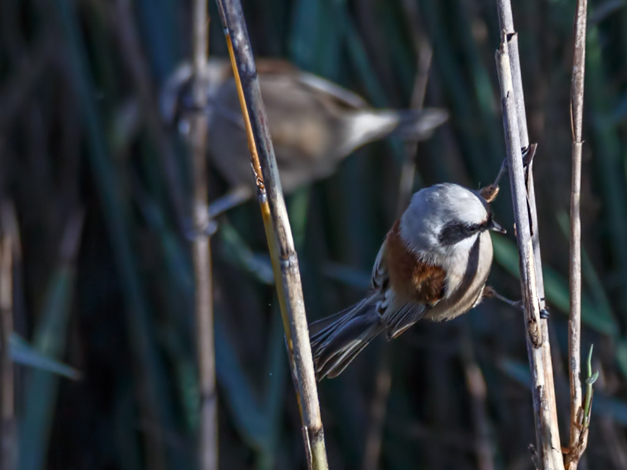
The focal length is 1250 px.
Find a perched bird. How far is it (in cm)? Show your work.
Location: (292, 124)
Endpoints: (163, 115), (440, 124)
Size in pixels = sqrt((440 - 163)^2 + (124 - 115)^2) = 277 px
True size ≈ 9.7 cm
Distance from the camera = focal length * true size / size in pixels = 1250 * 9.7 / 277 = 43.8 cm
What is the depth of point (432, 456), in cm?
42.1
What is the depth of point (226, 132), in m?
0.468
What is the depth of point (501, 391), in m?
0.395
